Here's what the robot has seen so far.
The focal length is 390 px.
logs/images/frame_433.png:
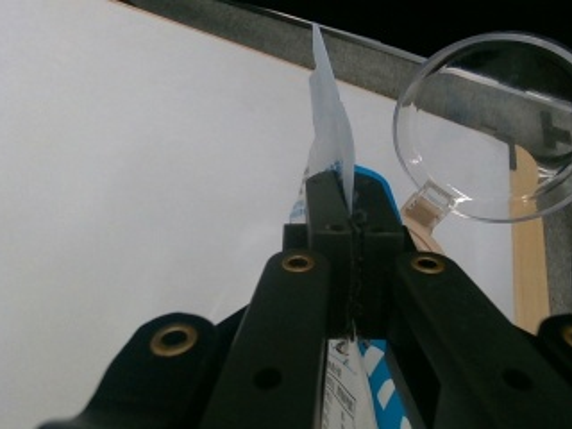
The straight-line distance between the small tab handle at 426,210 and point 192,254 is 15.4cm.
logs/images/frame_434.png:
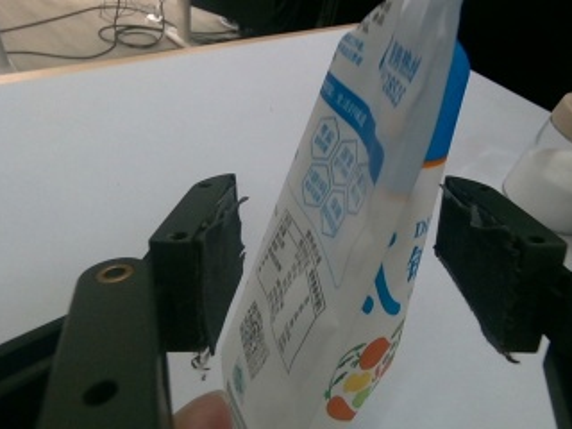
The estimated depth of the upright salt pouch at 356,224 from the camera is 7.8cm.
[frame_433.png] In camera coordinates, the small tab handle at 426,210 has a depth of 19.0cm.
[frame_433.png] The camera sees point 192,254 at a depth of 26.3cm.
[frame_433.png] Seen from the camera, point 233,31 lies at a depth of 136.4cm.
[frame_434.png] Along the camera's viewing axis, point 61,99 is 32.8cm out.
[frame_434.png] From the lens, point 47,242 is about 22.8cm away.
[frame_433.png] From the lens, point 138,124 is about 30.8cm away.
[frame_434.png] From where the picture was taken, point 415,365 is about 20.9cm away.
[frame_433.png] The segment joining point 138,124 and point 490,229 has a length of 29.8cm.
